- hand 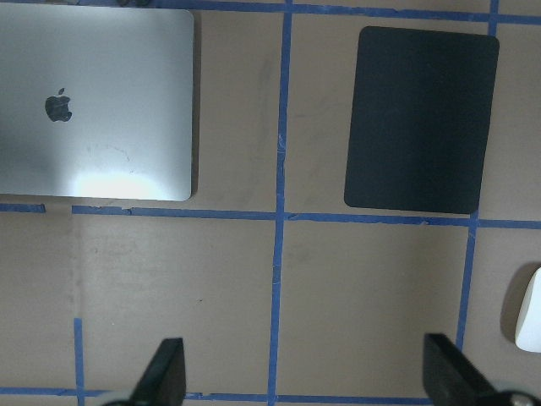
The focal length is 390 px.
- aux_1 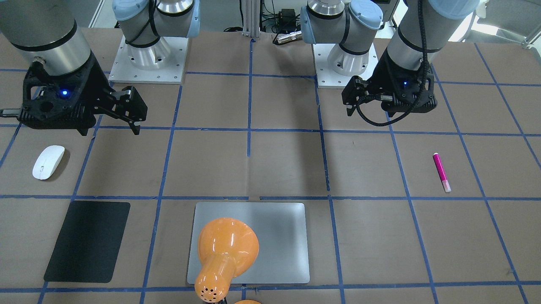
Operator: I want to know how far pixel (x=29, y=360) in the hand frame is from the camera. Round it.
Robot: 49 cm
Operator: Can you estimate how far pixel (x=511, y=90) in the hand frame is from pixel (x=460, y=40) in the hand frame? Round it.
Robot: 9 cm
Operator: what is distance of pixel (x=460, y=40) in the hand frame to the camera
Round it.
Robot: 45 cm
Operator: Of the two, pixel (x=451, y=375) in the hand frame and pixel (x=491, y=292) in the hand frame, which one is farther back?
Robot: Pixel (x=491, y=292) in the hand frame
